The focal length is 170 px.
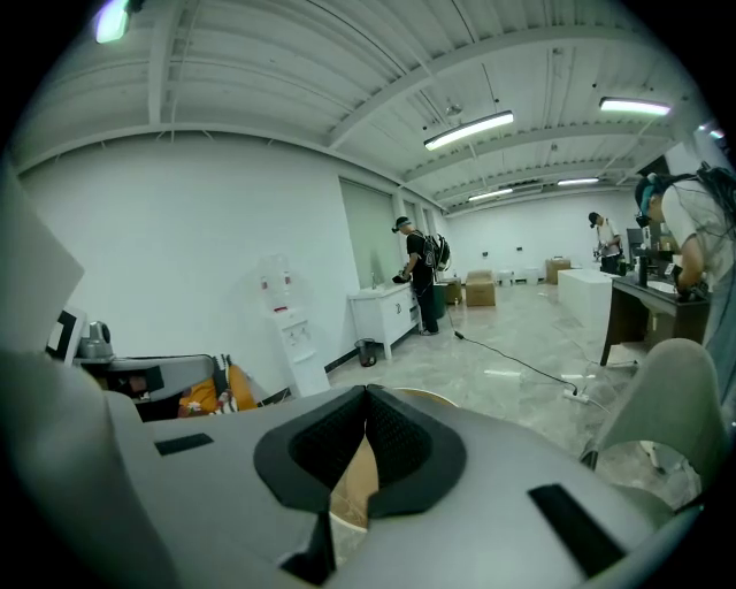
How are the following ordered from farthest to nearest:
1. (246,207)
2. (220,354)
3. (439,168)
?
(439,168) > (246,207) > (220,354)

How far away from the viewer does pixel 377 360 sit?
202.5 cm

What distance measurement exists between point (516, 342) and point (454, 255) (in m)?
4.497

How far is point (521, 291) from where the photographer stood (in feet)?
11.447

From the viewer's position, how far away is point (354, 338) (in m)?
2.252

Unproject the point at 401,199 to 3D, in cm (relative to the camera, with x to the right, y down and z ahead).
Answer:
(74.1, -216.7, 332.2)

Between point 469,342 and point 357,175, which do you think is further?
point 357,175

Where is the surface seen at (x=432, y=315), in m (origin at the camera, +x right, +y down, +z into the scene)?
(0.959, 0.197, 2.425)

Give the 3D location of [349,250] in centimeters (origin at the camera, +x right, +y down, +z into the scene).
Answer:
(-23.3, -68.2, 221.9)

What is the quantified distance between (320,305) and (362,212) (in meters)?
1.753

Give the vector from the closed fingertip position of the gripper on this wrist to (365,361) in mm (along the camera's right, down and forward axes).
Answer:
(-12, 637, 1847)

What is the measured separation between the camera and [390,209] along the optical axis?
3257mm

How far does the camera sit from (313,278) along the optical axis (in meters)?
1.835

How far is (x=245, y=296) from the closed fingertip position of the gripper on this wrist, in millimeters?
1621

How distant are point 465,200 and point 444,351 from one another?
5151 millimetres

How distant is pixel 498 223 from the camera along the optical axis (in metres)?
4.406

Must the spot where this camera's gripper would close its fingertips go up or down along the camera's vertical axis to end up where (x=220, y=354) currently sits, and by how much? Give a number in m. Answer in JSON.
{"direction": "down", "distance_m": 0.377}

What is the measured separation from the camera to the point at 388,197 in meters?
3.228

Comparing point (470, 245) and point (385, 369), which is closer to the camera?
point (385, 369)

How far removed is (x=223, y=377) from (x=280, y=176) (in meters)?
2.002

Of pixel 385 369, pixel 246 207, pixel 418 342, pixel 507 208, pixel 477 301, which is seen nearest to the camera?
pixel 246 207

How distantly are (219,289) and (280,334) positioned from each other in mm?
649

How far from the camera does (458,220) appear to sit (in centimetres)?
506.1

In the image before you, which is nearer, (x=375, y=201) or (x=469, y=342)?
(x=469, y=342)

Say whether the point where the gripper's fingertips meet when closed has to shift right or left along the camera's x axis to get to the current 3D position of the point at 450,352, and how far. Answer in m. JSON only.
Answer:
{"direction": "right", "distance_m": 0.959}

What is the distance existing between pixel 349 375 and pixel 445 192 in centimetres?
499.6

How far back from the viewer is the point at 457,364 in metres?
1.584
